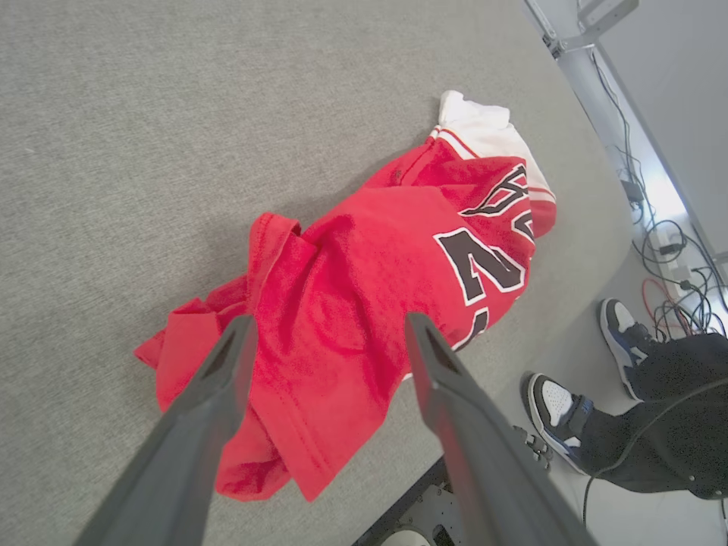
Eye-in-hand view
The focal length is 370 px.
Along the depth axis, pixel (x=385, y=449) lies beyond the garment at (x=346, y=303) by 9.1 centimetres.
Of pixel (x=207, y=104) and pixel (x=231, y=360), the one in front from the camera's view is pixel (x=231, y=360).
From the viewpoint of this photo, pixel (x=169, y=76) is 23.8 centimetres away.
From where the picture was taken, pixel (x=536, y=117) is about 45.5 centimetres away.
In this image, the depth of pixel (x=221, y=160) is roughly 23.9 centimetres.
The garment at (x=346, y=303) lies at a distance from pixel (x=207, y=104) of about 17.7 centimetres.
